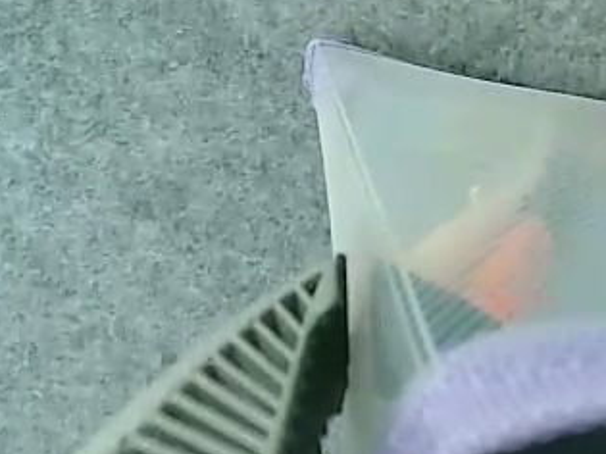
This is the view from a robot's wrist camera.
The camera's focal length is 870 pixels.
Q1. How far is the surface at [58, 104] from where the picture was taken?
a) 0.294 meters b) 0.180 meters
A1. a)

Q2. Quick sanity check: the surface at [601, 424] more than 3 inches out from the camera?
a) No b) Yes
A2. b)

